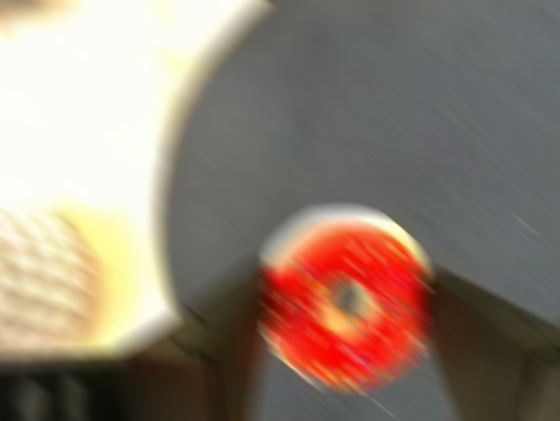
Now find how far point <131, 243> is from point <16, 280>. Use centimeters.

7.4 centimeters

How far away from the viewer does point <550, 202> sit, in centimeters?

22.3 centimeters

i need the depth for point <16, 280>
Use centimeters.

24.3 centimeters

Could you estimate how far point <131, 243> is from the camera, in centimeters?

29.8 centimeters

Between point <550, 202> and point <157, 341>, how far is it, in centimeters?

25.1 centimeters

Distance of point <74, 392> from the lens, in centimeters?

3.7 centimeters

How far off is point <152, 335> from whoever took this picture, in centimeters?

6.5 centimeters

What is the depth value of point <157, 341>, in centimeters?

6.3 centimeters

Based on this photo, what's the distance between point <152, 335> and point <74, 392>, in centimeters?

2.9 centimeters

